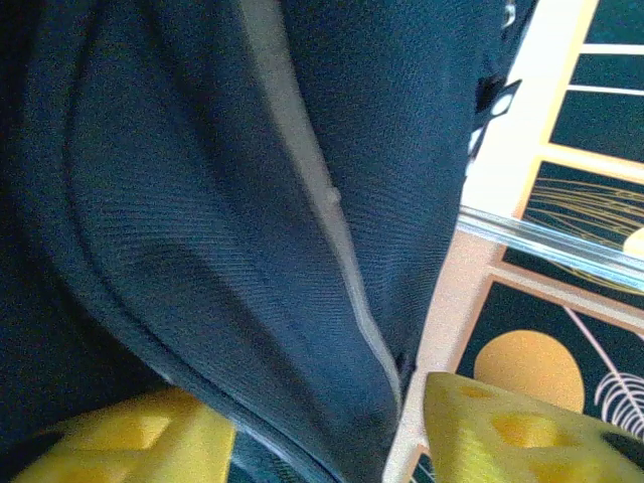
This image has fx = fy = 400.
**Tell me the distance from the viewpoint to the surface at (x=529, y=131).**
Maybe 54.2 centimetres.

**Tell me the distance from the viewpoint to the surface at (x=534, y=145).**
Maybe 56.4 centimetres.

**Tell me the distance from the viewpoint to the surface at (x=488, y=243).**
Maybe 80.4 centimetres.

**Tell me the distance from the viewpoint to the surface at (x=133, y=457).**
Maybe 5.9 centimetres.

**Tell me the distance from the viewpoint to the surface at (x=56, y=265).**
Maybe 6.4 centimetres.

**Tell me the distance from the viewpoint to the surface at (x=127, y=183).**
Maybe 6.5 centimetres.

